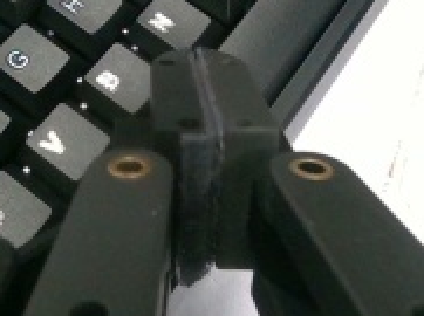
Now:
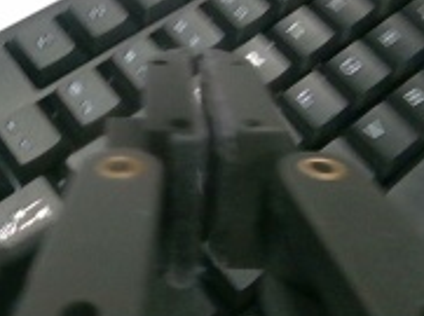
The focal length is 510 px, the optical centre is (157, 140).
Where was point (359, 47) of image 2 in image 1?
[29, 31]
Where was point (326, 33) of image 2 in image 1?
out of view
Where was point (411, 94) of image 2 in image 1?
[102, 79]
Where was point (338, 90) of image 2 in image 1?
[7, 97]
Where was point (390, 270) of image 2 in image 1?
on the gripper
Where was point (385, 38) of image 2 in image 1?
[64, 8]
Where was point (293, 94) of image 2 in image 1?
out of view
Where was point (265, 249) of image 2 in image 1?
on the gripper
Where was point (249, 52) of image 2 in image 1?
out of view
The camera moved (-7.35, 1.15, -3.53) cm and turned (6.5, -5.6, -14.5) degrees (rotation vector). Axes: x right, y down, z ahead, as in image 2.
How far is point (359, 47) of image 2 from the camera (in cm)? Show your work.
In image 1: (29, 31)
Lens distortion: small
Corrected for the turn = (29, 31) rotated by (-6.5, 5.6, 14.5) degrees = (105, 70)
Disparity in x = 105 - 359 = -254 px
Pixels from centre = 105 - 157 = -52 px
Depth = (focal length * move right - pixels from centre * move ahead) / disparity = (510 * (-7.35) - (-52) * (-3.53)) / (-254) = (-3748.5 - 183.56) / (-254) = -3932.06 / (-254) = 15.5 cm
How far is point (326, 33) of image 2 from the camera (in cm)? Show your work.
In image 1: out of view, so can't triangulate
Estimated depth: about 15.4 cm
